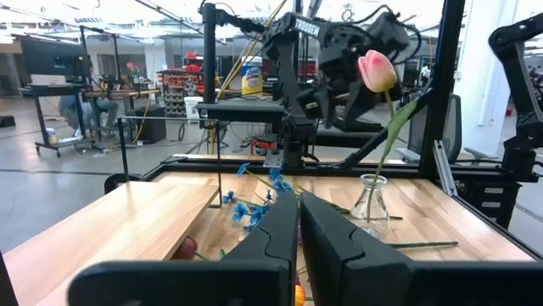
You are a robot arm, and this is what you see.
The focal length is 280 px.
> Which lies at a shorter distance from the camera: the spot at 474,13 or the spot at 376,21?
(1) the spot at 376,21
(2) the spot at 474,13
1
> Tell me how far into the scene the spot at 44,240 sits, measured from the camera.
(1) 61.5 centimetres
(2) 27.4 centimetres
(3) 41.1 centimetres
3
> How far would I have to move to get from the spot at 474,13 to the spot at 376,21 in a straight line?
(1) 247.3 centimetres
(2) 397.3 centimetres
2
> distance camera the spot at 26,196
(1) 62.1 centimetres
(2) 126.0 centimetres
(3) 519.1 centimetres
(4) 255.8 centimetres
4
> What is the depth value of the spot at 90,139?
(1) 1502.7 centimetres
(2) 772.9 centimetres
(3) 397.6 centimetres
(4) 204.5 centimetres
3
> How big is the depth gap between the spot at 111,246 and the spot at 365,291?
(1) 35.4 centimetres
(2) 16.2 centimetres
1
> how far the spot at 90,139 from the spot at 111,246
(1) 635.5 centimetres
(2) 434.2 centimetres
2
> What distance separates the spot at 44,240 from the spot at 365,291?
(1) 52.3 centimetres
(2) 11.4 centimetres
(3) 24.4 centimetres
1
